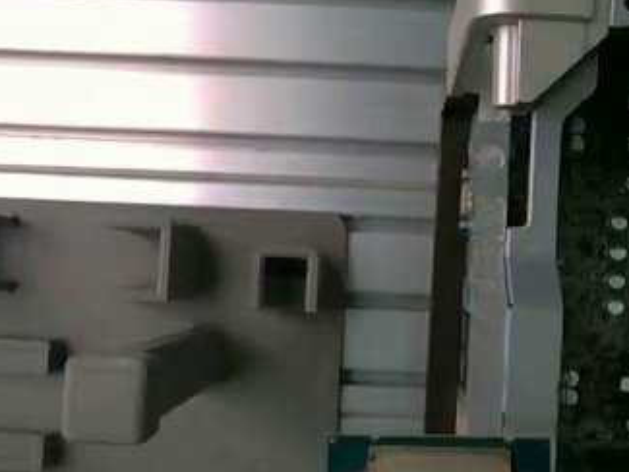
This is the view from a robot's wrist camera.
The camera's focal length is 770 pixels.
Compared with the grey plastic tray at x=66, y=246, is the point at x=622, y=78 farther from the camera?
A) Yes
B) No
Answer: B)
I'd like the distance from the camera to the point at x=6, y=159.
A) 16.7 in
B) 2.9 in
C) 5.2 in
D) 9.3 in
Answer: A)
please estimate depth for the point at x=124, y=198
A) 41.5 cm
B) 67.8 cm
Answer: A)
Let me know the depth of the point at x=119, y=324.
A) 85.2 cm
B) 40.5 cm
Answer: B)
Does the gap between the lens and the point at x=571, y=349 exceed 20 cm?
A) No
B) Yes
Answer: B)
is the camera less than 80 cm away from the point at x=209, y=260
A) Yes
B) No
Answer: A)
